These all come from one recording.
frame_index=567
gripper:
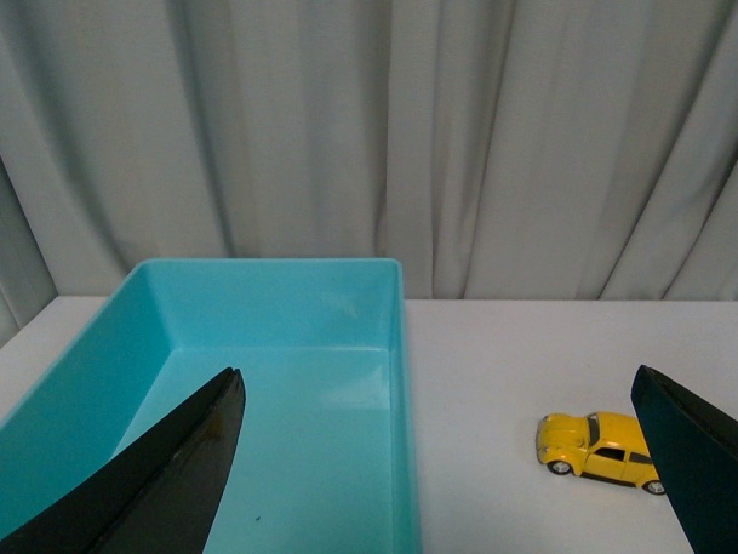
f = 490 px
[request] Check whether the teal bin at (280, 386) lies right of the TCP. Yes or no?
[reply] No
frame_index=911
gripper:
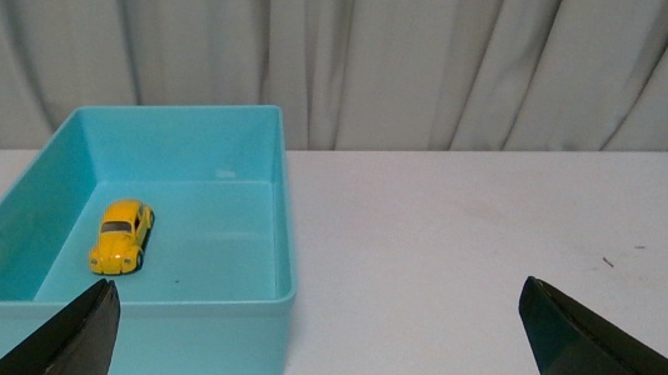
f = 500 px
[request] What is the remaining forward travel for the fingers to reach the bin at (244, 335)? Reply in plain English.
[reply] 0.156 metres or so.
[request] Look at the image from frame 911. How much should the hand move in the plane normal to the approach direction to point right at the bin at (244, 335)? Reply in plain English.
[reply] Approximately 0.024 metres to the left and 0.185 metres down.
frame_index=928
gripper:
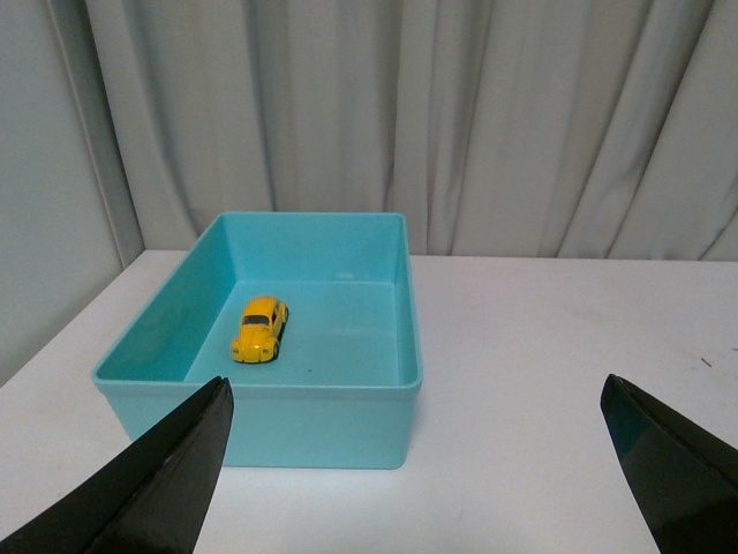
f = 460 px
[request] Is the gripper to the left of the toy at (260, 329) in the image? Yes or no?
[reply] No
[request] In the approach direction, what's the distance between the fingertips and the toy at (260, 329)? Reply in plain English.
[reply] 0.309 metres more.
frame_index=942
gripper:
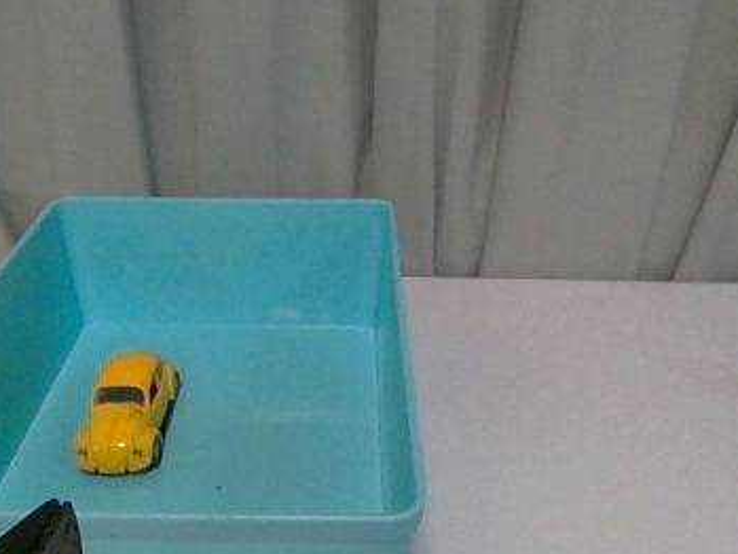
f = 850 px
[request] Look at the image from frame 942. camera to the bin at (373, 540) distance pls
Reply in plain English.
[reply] Around 0.312 metres.
